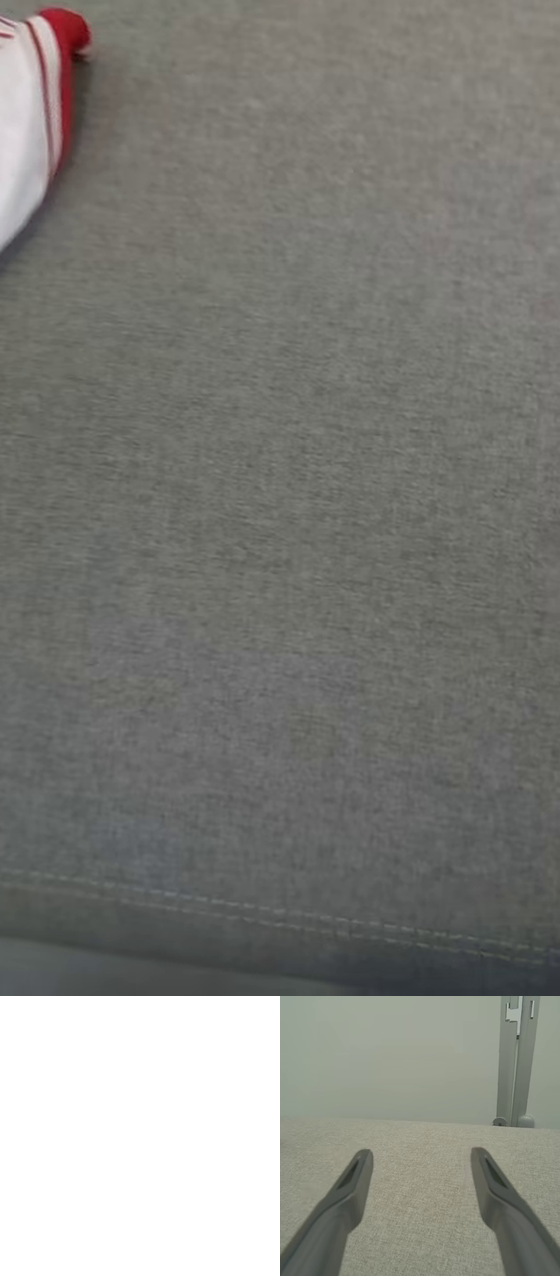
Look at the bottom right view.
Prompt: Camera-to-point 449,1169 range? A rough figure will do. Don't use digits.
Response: Ten inches

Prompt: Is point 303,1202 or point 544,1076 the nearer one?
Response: Point 303,1202

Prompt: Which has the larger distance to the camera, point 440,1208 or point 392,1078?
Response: Point 392,1078

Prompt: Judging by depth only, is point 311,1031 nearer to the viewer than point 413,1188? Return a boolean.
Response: False

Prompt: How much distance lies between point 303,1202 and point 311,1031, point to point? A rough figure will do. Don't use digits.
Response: Twenty-two inches

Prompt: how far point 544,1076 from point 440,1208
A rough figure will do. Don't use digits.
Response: Sixteen inches

